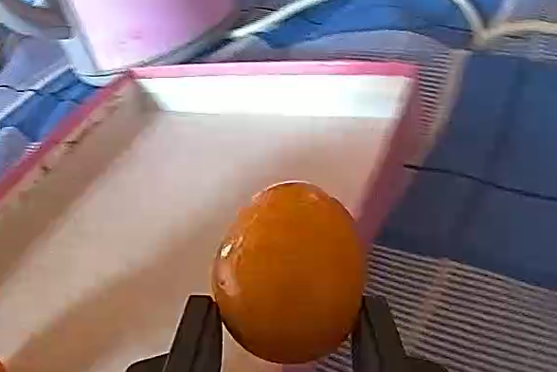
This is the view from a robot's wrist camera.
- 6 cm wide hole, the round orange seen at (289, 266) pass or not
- Yes.
